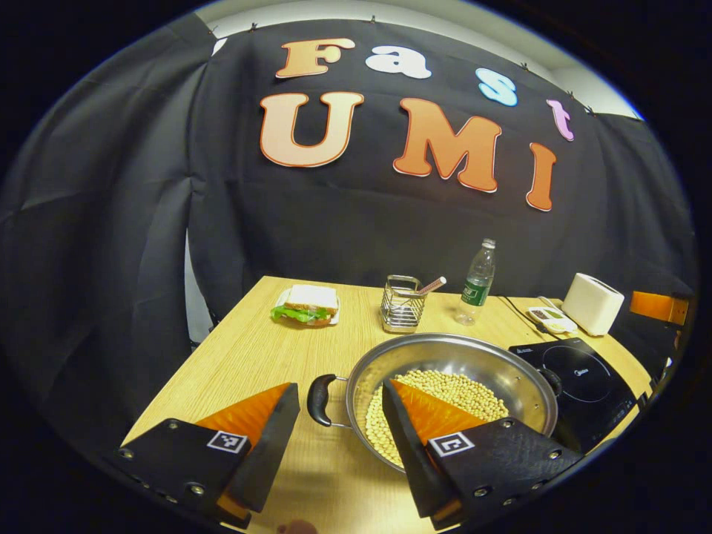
Out of pixel (363, 133) and the table near (235, 371), closest to the camera is the table near (235, 371).
The range from the camera to pixel (252, 322) is 42.0 cm.
Compared with pixel (294, 332), pixel (196, 136) is farther from the lens by 9.2 cm.
Pixel (228, 319) appears at a camera distance of 41.1 cm.
Between pixel (429, 164) and pixel (442, 246), the one that comes first in depth is pixel (429, 164).
